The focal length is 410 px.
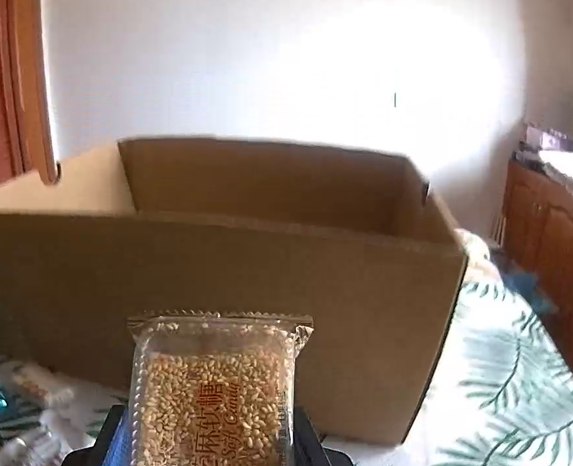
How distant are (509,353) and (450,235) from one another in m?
0.182

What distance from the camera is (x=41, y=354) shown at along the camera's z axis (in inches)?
9.00

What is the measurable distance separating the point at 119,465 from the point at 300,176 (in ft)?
1.085

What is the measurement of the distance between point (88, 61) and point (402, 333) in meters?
2.220

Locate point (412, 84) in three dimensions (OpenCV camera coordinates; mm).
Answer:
(634, -735, 1834)

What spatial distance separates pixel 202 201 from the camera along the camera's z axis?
41.1 centimetres

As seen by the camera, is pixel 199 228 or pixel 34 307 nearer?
pixel 199 228

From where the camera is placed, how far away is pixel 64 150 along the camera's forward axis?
6.691ft

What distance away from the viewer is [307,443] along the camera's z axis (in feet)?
0.286

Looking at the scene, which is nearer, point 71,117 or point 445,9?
point 445,9

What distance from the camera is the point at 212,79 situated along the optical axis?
1888 mm

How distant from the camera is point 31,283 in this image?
0.664ft

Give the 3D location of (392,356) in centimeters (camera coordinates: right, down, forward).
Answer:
(5.1, 5.5, 17.9)

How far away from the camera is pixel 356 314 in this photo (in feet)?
0.569

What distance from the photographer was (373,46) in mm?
1788

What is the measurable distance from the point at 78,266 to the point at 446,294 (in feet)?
0.585

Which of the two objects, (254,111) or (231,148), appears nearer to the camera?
(231,148)
